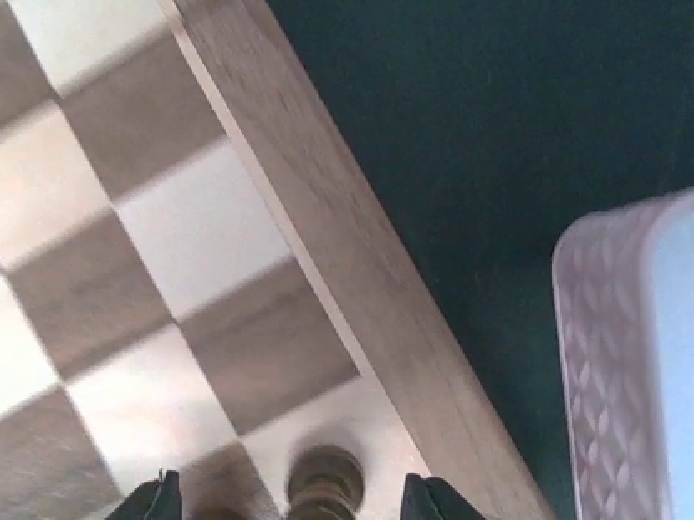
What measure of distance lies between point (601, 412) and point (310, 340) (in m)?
0.063

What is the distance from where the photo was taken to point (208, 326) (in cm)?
14.3

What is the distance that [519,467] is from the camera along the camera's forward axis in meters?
0.143

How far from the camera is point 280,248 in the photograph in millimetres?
144

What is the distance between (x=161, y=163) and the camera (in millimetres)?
144

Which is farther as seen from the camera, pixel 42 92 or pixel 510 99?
pixel 510 99

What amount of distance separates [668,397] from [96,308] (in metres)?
0.137

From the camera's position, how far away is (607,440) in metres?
0.140

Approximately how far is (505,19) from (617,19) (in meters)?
0.027

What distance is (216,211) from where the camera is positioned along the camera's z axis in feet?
0.472

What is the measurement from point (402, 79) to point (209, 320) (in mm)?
78

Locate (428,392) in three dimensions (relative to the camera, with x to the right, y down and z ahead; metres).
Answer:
(0.017, 0.029, 0.143)

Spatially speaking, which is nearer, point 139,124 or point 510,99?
point 139,124

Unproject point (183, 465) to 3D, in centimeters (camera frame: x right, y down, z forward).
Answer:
(-3.7, 4.6, 14.2)

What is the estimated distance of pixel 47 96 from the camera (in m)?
0.145

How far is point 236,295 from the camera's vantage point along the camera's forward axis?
143 millimetres

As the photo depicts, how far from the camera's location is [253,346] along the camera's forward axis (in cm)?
14.3

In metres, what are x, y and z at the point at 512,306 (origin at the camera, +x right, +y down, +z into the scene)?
(0.041, 0.012, 0.168)

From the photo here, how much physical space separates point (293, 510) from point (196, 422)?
0.127 ft

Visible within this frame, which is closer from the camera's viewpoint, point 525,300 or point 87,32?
point 87,32

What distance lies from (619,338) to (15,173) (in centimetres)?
13.3
